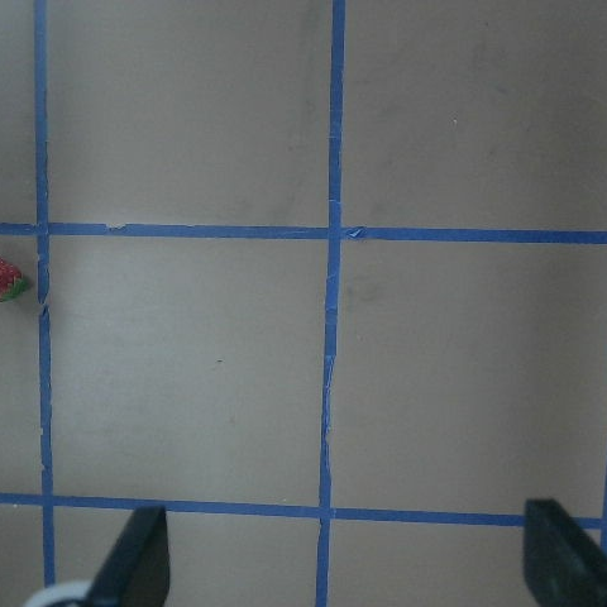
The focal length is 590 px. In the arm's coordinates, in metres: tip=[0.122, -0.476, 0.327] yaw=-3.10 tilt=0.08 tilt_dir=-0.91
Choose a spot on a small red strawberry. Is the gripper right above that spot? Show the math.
Small red strawberry: pixel (5, 283)
Going straight down, the gripper lands at: (336, 359)
Gap right in the image ≈ -0.264 m
Gap up in the image ≈ 0.069 m
Image right, in the arm's axes = (cos(yaw), sin(yaw)) = (cos(-3.10), sin(-3.10)) = (-0.999, -0.042)
Image up, in the arm's axes = (-sin(yaw), cos(yaw)) = (0.042, -0.999)
Move = gap right * image right + gap up * image up = -0.264 * (-0.999, -0.042) + 0.069 * (0.042, -0.999) = (0.267, -0.058) m
Goal = tip + move = (0.122, -0.476) + (0.267, -0.058) = (0.389, -0.534) m
Distance to move = sqrt(0.267^2 + (-0.058)^2) = 0.273 m
Lined up (within 0.02 m)? 0.273 >= 0.02, so no
